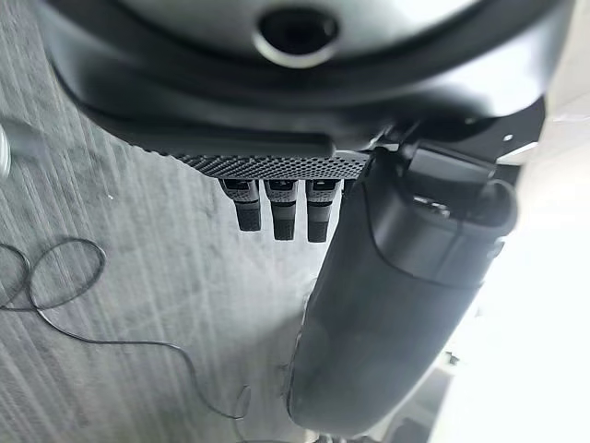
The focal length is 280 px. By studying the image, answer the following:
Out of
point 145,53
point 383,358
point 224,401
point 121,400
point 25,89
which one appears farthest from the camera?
point 224,401

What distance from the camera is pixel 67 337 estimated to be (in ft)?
1.931

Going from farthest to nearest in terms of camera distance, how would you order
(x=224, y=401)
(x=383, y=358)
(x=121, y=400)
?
(x=224, y=401)
(x=121, y=400)
(x=383, y=358)

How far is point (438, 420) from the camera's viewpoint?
3.074 feet

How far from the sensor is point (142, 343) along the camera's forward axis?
72.9 cm

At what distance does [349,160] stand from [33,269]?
0.684 meters

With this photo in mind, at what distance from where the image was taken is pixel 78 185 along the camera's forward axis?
540 mm

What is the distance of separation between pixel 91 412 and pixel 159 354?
0.591 feet

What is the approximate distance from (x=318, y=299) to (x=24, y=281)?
685 millimetres

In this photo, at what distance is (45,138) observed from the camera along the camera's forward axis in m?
0.482

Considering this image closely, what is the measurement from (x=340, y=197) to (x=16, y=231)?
2.005 feet

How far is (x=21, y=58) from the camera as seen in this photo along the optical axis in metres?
0.428

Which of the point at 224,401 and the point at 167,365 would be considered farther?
the point at 224,401

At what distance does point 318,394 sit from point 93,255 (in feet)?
2.243

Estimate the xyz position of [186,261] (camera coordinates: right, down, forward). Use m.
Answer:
(-0.334, 0.080, 0.769)

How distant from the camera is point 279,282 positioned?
3.765ft

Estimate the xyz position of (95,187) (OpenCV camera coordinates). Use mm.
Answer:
(-427, -90, 562)

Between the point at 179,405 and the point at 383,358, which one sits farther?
the point at 179,405

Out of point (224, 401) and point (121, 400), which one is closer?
point (121, 400)

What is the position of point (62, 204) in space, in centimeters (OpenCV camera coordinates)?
(-46.4, -5.3, 52.8)

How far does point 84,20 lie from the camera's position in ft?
0.148

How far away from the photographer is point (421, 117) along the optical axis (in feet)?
0.185
